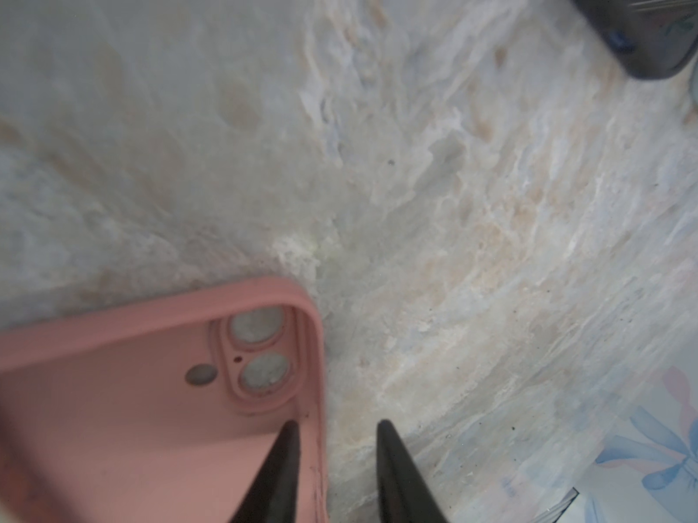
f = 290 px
[request] The pink case at (66, 412): how do the jaws need to move on all three axes to get there? Reply in plain English.
[reply] 6.1cm to the left, 3.0cm up and 1.5cm back, gripper frame.
[request] distance left right from fingers to the phone at (654, 33)? Reply in plain English.
[reply] 9.9cm to the right, approximately.
[request] How much more forward travel do the fingers need to be level with the phone at (654, 33)? Reply in plain English.
[reply] That'd be 4.8cm.
[request] wrist camera vertical offset from the gripper's centerline to the phone at (654, 33)
Reply in plain English.
[reply] The phone at (654, 33) is 10.8cm up.
